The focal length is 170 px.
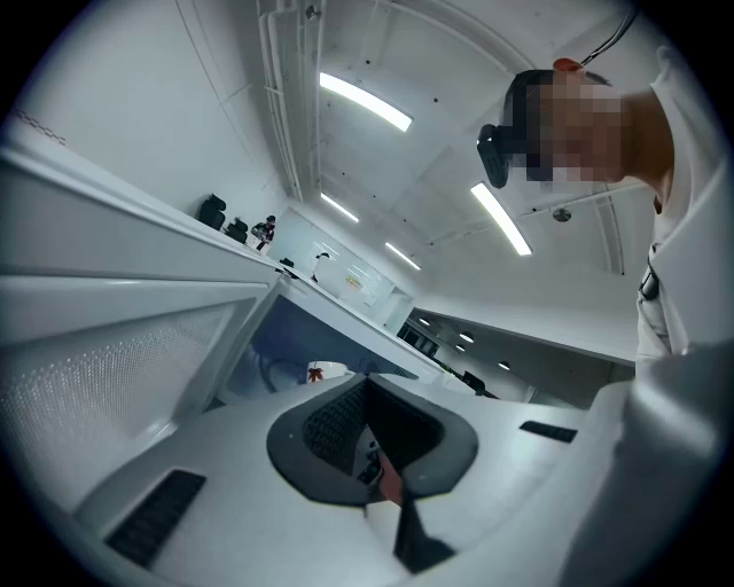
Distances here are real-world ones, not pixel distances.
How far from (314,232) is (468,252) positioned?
4550mm

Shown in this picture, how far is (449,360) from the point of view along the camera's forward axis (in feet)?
21.361

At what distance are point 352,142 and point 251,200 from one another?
2631 mm

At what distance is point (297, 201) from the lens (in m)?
5.111

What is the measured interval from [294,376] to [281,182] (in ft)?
17.538

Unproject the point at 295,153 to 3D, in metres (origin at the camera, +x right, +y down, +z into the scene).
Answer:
(-1.663, -3.259, 3.258)

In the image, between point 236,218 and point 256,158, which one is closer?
point 256,158

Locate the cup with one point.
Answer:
(325,370)

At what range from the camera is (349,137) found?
2903 mm

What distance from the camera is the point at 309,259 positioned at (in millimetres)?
5186

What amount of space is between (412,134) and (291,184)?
133.61 inches

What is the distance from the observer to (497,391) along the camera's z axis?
565.9 centimetres

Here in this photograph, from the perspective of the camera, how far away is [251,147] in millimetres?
2313

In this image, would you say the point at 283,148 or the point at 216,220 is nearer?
the point at 216,220

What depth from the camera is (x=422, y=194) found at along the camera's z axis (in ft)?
11.015

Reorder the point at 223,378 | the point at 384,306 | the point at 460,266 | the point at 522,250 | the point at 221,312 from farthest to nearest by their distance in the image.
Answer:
the point at 384,306 → the point at 460,266 → the point at 522,250 → the point at 223,378 → the point at 221,312

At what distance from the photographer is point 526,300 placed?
2.504 m

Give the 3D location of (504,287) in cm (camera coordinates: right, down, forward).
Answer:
(292.1, -9.0, 310.5)
